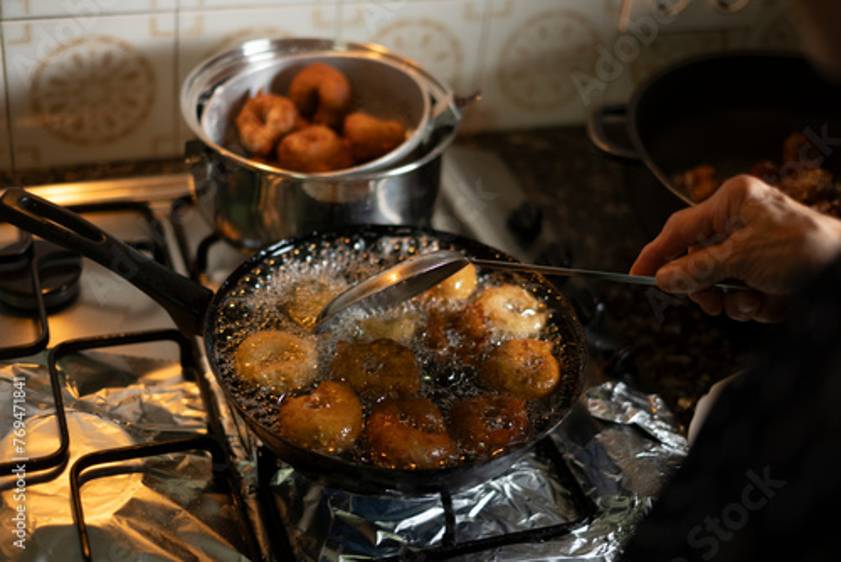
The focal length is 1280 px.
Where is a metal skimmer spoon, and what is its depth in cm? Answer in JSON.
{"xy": [446, 266], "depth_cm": 95.2}
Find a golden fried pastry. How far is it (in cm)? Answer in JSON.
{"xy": [377, 369], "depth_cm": 92.3}
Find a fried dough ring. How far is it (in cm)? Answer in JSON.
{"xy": [409, 434], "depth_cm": 86.9}
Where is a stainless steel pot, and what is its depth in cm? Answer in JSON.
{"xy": [293, 194], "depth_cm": 103.6}
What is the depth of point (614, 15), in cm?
137.7
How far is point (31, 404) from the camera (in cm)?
96.6
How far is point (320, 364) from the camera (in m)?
0.943
